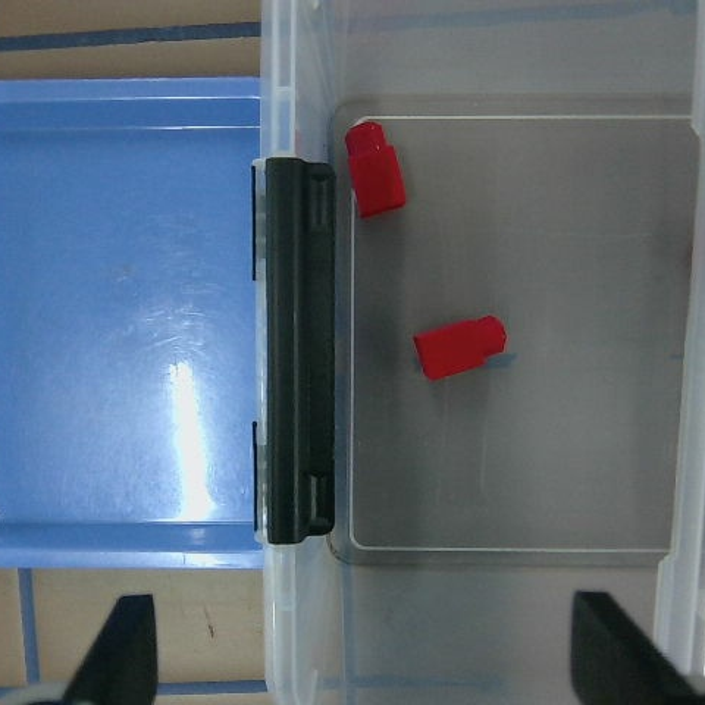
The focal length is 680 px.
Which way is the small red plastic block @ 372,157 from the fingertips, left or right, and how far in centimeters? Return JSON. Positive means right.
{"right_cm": 2.4}
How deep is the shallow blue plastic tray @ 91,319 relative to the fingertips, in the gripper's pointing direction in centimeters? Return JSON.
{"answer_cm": 33.4}
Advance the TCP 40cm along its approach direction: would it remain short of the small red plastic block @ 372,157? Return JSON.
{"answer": false}
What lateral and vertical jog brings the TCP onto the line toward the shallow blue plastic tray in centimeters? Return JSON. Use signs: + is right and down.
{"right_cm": -17.3, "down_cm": -4.8}
